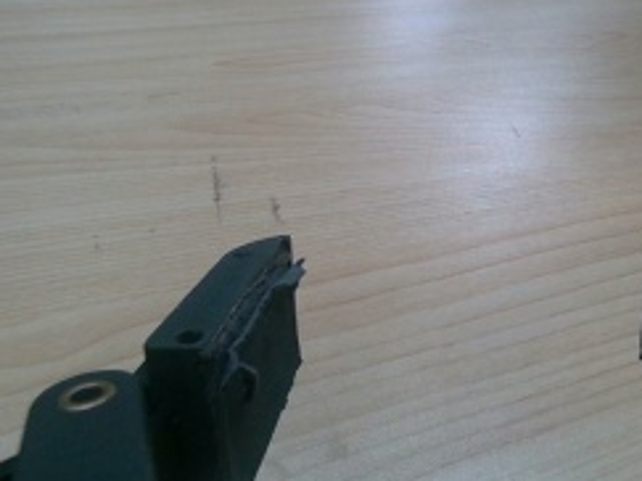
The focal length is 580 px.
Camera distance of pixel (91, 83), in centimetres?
Roughly 29.6 cm from the viewpoint.
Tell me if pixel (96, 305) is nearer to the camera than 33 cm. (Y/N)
Y
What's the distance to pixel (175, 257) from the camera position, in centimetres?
Maybe 21.2 cm.
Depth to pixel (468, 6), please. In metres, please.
Roughly 0.372 m from the viewpoint.
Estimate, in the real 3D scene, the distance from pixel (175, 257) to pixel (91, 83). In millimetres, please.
Best guess: 131 mm.
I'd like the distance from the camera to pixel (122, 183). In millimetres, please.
I'd say 241 mm.
